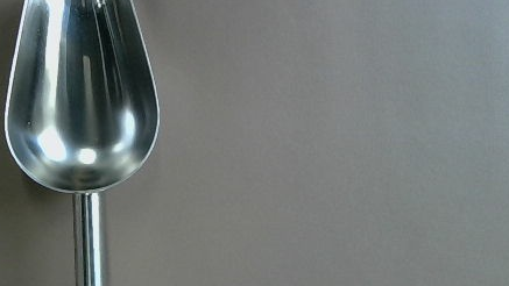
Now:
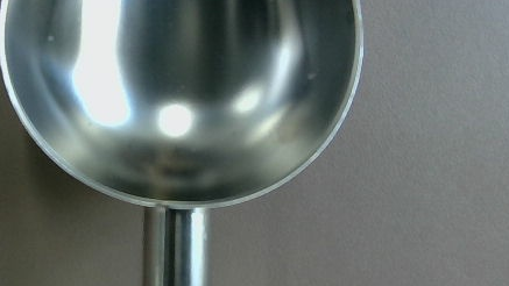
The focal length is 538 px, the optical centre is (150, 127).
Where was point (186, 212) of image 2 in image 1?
[89, 195]
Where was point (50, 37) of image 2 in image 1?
[29, 123]
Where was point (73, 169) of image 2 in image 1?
[40, 180]
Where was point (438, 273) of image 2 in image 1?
[235, 222]
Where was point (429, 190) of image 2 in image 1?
[226, 180]
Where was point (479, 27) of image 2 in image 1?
[242, 97]
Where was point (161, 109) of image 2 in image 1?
[80, 151]
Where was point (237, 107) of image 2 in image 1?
[114, 148]
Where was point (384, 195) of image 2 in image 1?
[203, 185]
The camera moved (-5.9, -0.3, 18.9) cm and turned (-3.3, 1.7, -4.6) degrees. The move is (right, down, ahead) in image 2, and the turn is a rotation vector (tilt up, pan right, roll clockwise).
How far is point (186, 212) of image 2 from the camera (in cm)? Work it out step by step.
In image 1: (89, 195)
Lens distortion: small
Without the rotation = (89, 195) rotated by (3.3, -1.7, 4.6) degrees = (69, 158)
Shift in x = 69 - 186 = -117 px
Pixels from centre = 69 - 150 = -81 px
Depth = (focal length × move right - pixels from centre × move ahead) / shift = (538 × (-5.9) - (-81) × 18.9) / (-117) = (-3174.2 - (-1530.9)) / (-117) = -1643.3 / (-117) = 14.0 cm
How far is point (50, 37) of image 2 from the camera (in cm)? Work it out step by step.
In image 1: (29, 123)
Lens distortion: small
Without the rotation = (29, 123) rotated by (3.3, -1.7, 4.6) degrees = (14, 81)
Shift in y = 81 - 37 = 44 px
Pixels from centre = 81 - 127 = -46 px
Depth = (focal length × move down - pixels from centre × move ahead) / shift = (538 × (-0.3) - (-46) × 18.9) / 44 = (-161.4 - (-869.4)) / 44 = 708 / 44 = 16.1 cm
